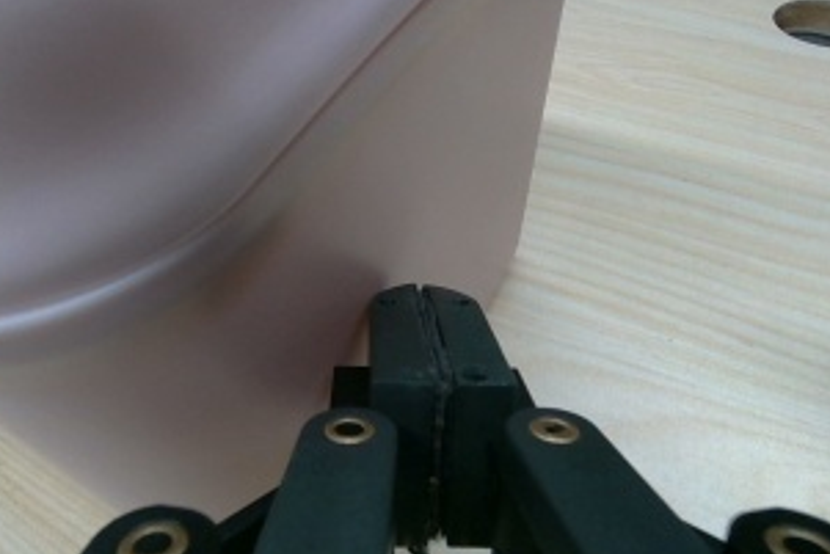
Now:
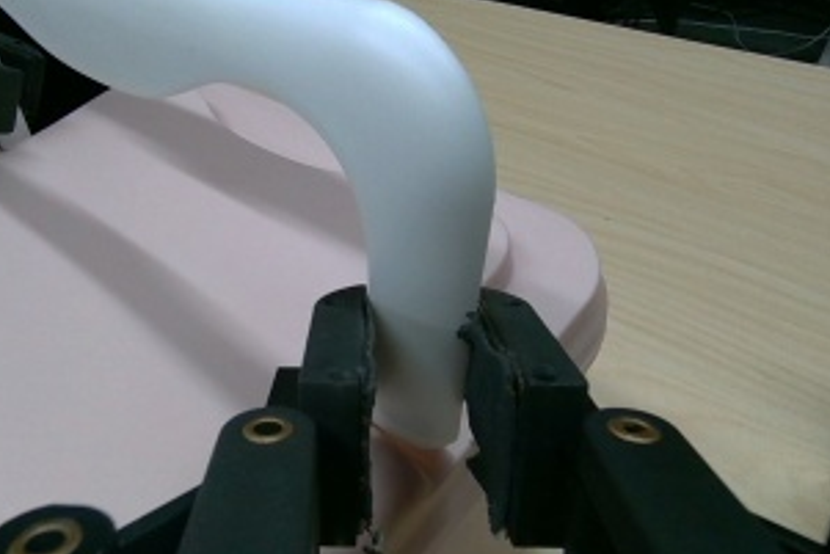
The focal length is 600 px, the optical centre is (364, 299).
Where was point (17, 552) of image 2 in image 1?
on the gripper
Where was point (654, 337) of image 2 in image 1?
[577, 300]
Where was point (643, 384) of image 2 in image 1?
[571, 377]
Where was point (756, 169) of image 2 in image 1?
[672, 59]
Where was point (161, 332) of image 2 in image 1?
out of view
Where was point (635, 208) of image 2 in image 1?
hidden
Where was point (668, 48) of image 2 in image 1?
out of view
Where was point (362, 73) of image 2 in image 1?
out of view
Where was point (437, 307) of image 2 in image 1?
moved
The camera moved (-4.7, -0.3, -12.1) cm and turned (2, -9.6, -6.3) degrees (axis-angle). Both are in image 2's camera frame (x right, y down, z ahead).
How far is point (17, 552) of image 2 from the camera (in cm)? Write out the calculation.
Same point in image 1: it moves with the camera, so can't triangulate
Depth by eye ≈ 5.6 cm
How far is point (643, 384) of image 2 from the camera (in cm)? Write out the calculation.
Same point in image 1: (571, 377)
Lens distortion: small
With the camera's turn undone = (571, 377) rotated by (-2, 9.6, 6.3) degrees = (681, 435)
Disparity in y = 435 − 384 = 51 px
Pixels from centre = 435 − 299 = 136 px
Depth = (focal length × move down − pixels from centre × move ahead) ÷ disparity = (600 × (-0.3) − 136 × (-12.1)) ÷ 51 = (-180 − (-1645.6)) ÷ 51 = 1465.6 ÷ 51 = 28.7 cm
